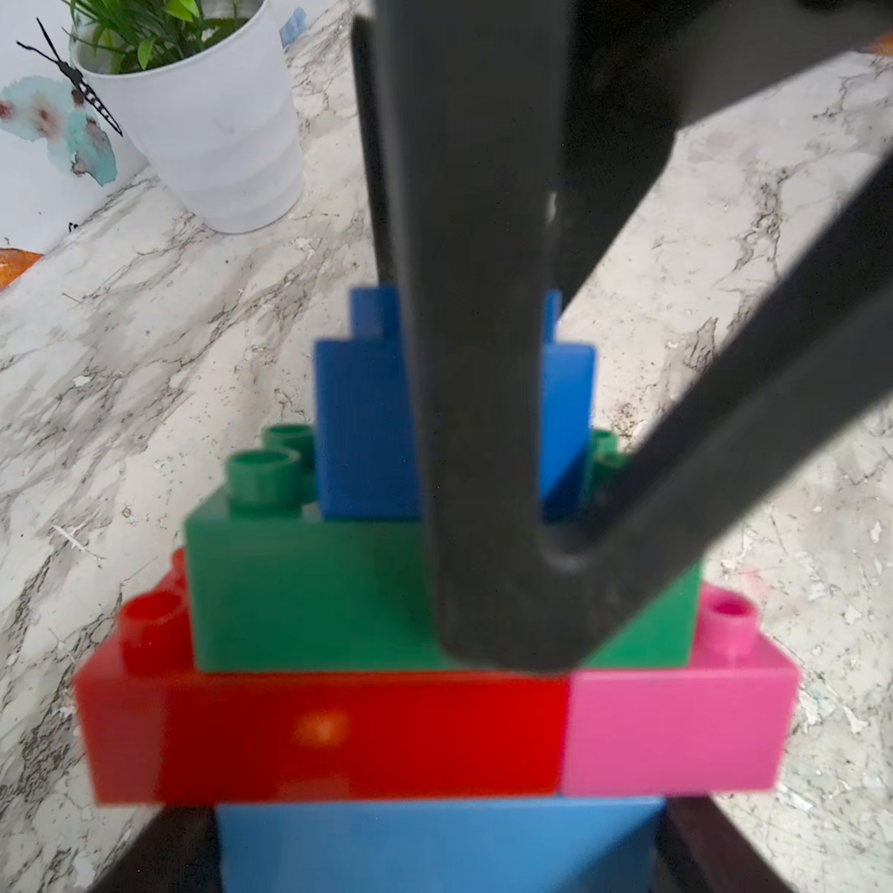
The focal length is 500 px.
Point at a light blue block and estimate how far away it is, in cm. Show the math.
Pixel: (538, 845)
Opposite edges: (220, 845), (653, 845)
Span in pixels = 653 - 220 = 433 px
Actual span ≈ 5.5 cm
Depth = focal length × actual span / span in pixels = 500 × 5.5 / 433 = 6.4 cm
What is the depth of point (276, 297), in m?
0.359
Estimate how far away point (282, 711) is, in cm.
5.8
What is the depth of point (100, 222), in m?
0.436
